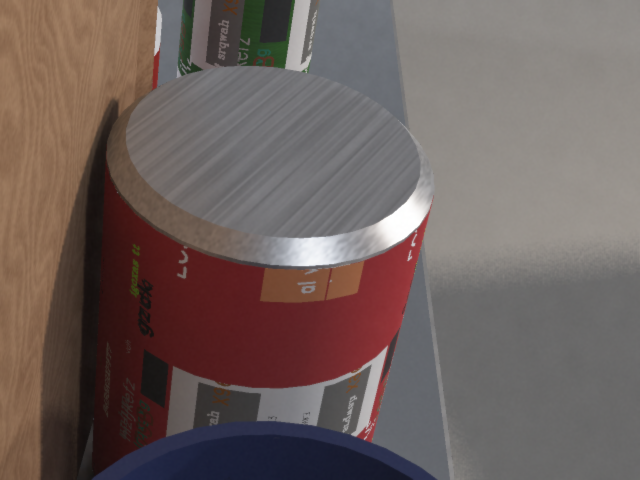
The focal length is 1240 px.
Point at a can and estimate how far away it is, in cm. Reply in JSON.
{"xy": [253, 256], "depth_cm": 25.1}
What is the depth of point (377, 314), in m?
0.274
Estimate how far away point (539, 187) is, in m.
1.987
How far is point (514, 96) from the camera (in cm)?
219.7
